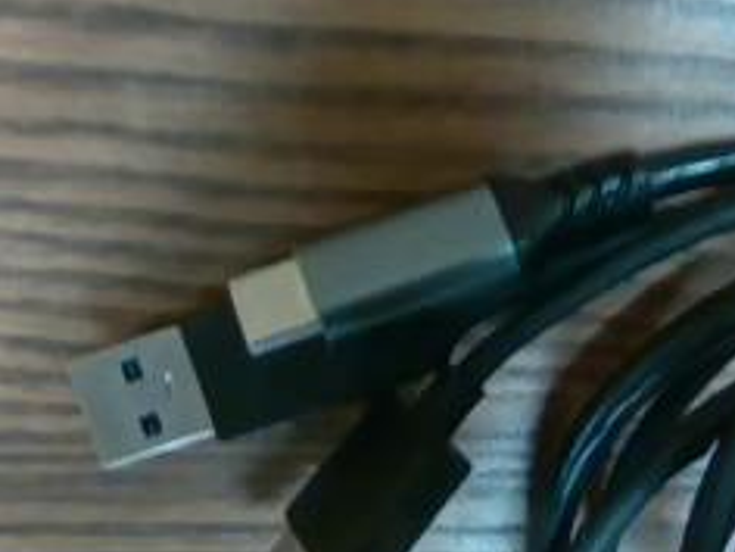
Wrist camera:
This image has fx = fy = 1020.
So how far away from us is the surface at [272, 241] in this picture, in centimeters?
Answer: Roughly 11.8 centimeters
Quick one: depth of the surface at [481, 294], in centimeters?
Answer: Roughly 10.4 centimeters
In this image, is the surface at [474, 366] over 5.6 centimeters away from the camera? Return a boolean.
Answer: True
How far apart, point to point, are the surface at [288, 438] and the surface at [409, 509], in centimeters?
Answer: Roughly 2.2 centimeters
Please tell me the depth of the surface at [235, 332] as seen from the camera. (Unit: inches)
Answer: Roughly 4.3 inches
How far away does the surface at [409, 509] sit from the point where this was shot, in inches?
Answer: Roughly 4.1 inches
